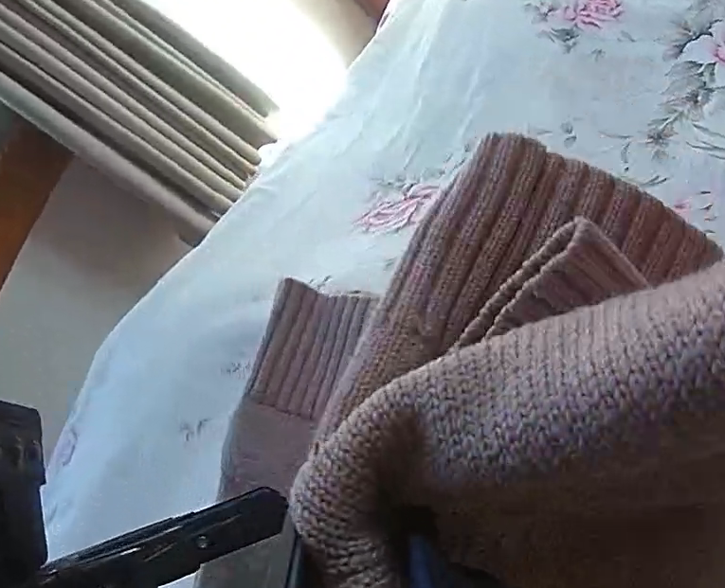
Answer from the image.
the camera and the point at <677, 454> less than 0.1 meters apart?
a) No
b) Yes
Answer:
b
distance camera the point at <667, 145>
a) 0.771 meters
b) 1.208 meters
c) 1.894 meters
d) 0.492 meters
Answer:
d
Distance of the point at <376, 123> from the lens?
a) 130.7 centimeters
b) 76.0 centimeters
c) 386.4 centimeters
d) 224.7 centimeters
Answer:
b
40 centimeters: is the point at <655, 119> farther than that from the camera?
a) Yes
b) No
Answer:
a
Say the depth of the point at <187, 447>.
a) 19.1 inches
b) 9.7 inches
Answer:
a
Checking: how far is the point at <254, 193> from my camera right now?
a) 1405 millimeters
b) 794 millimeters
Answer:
b
